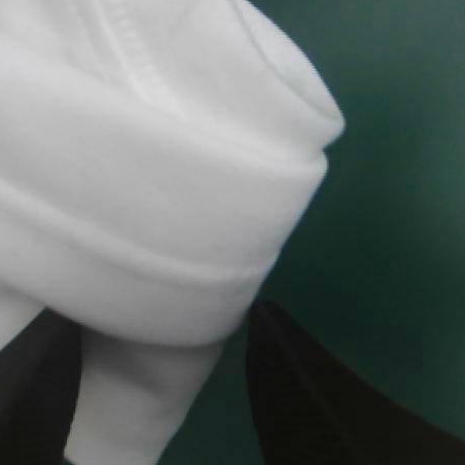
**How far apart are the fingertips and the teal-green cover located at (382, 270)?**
approx. 5.5 cm

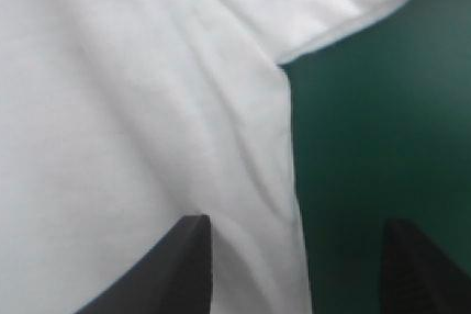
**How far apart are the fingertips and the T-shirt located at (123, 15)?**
approx. 6.6 cm

